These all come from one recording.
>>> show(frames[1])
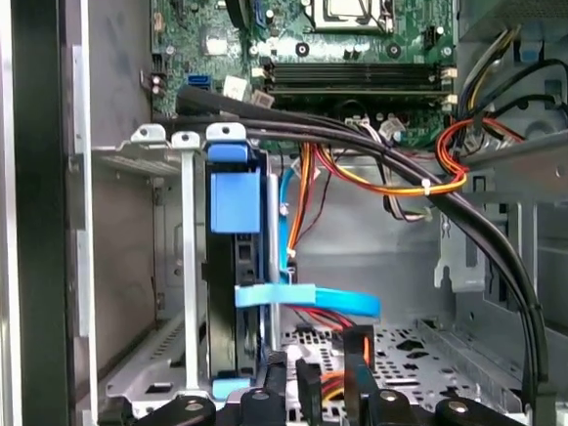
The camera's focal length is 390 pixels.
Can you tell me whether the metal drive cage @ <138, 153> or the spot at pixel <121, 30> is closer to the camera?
the metal drive cage @ <138, 153>
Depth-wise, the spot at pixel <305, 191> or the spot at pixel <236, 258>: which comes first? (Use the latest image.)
the spot at pixel <236, 258>
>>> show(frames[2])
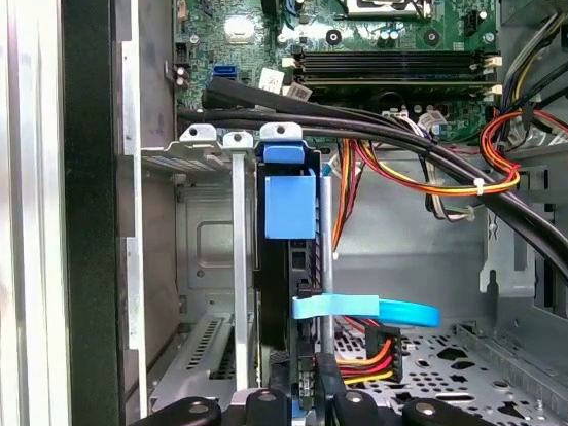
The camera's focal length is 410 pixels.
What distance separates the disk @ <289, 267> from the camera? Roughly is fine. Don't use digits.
seventeen centimetres
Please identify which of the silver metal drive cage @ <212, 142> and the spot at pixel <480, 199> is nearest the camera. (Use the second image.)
the silver metal drive cage @ <212, 142>
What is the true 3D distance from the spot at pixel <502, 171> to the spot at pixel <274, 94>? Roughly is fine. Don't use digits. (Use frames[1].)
sixteen centimetres
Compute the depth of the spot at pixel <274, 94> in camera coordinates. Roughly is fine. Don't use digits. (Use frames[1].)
twenty-eight centimetres
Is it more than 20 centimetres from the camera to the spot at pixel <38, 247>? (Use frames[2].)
yes
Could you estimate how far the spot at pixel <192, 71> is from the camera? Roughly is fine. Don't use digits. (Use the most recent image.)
thirty centimetres
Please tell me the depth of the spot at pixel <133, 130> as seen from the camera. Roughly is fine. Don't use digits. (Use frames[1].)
twenty-seven centimetres
